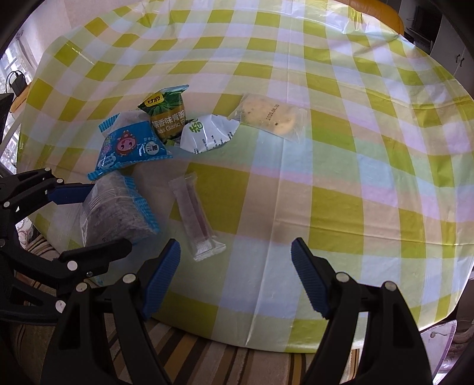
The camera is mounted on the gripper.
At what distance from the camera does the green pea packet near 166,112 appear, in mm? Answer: About 151 mm
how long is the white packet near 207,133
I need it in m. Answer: About 0.047 m
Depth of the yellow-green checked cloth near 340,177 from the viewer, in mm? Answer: About 155 mm
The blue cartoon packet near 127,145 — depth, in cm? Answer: About 13.2 cm
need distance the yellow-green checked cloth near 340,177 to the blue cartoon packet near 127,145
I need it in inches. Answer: About 7.7 in
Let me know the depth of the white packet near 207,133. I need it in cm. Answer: About 13.6 cm
